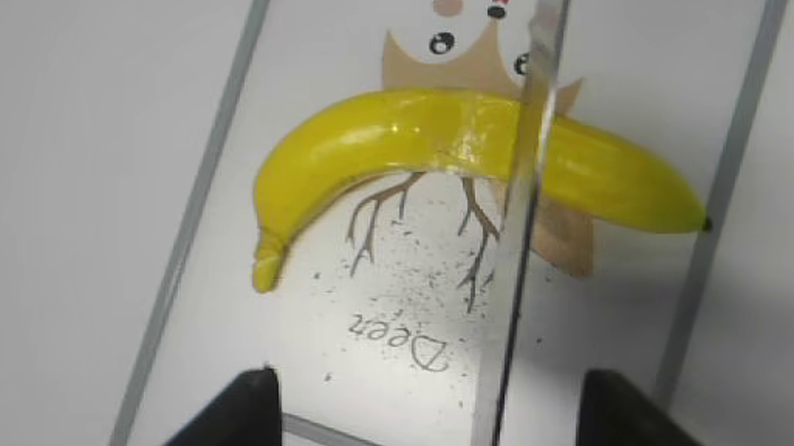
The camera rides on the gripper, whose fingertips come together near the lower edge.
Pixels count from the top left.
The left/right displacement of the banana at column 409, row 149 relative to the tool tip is 5 mm left.
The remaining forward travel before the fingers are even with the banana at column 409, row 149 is 189 mm.
